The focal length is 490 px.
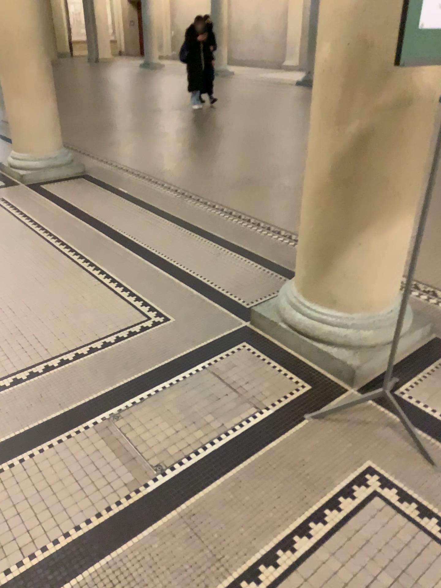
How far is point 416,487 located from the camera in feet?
5.93

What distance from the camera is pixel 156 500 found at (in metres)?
1.76

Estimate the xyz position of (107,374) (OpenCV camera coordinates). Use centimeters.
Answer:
(-55, 43, 241)

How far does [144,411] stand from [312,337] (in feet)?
2.99

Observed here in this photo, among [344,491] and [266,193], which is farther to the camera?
[266,193]

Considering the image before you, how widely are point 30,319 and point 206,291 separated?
1083mm

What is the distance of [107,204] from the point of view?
4660 mm

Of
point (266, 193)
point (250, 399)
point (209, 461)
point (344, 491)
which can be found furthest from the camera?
point (266, 193)

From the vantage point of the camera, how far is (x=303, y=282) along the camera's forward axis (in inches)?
98.9

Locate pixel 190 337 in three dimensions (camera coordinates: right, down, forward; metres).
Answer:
(-0.16, 0.28, 2.68)

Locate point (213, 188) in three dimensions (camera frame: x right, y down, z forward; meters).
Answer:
(-0.06, -1.01, 4.95)

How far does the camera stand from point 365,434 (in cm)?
204

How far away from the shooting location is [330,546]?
1.61 meters

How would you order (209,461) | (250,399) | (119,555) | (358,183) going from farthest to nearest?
(250,399), (358,183), (209,461), (119,555)

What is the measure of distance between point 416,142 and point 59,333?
2040mm

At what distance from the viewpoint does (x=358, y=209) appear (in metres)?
2.15

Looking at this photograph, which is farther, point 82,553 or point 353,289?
point 353,289

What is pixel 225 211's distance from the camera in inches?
176

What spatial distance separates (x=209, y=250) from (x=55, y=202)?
1879 millimetres

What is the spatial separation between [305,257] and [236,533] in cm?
134

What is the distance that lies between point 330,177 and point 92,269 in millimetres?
1939

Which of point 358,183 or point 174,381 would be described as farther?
point 174,381

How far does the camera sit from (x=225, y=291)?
3145 millimetres
